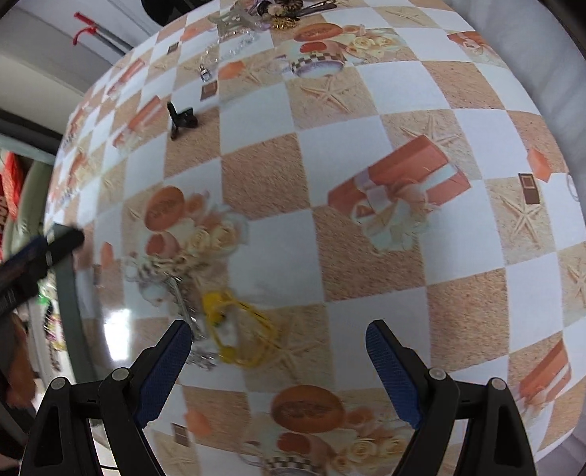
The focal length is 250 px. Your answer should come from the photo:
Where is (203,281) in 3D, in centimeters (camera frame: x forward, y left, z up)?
(17.8, 6.9, -3.3)

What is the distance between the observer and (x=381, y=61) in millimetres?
172

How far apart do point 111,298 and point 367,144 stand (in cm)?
28.6

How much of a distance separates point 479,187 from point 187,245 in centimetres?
23.1

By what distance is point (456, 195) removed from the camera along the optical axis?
0.140 metres

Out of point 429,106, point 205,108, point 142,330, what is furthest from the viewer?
point 205,108

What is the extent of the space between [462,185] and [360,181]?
0.076m

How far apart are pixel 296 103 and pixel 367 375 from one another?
21.1 cm

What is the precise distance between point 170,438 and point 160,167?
0.913 ft

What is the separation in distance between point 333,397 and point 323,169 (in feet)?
0.517

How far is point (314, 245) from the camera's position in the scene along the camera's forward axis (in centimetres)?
16.1

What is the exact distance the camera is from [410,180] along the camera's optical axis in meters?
0.151

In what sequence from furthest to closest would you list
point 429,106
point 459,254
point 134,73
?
1. point 134,73
2. point 429,106
3. point 459,254

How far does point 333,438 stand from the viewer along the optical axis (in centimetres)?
13.0

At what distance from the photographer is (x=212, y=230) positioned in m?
0.183

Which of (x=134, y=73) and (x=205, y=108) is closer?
(x=205, y=108)

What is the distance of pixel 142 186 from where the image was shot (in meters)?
0.217

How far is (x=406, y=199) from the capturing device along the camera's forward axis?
150 mm

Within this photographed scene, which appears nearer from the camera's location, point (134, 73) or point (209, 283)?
point (209, 283)

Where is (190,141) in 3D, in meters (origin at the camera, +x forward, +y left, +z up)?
(0.208, 0.096, 0.094)

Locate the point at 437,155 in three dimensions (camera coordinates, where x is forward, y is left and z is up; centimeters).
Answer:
(14.8, -10.5, 6.1)

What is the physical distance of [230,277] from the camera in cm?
17.2

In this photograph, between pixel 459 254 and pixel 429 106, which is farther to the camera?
pixel 429 106
